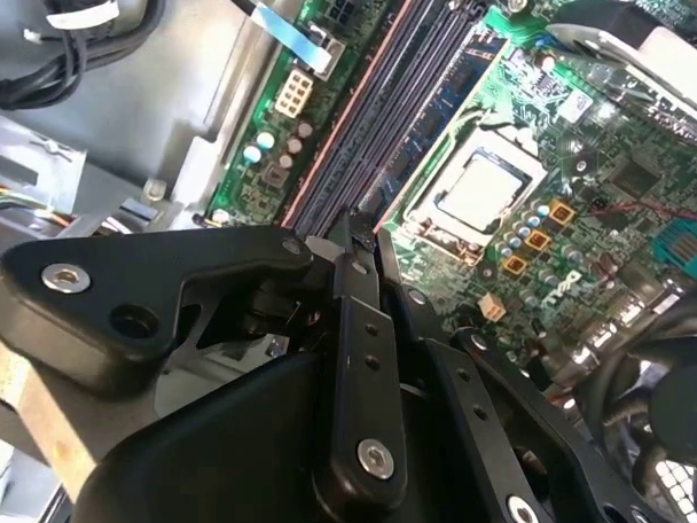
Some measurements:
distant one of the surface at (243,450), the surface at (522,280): The surface at (522,280)
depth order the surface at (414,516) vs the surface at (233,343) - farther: The surface at (233,343)
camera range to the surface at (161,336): 2.7 inches
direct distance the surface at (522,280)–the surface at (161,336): 9.4 inches
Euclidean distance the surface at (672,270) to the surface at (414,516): 9.6 inches
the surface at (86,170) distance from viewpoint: 9.1 inches
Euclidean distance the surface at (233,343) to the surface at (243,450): 1.7 inches
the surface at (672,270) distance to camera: 9.5 inches
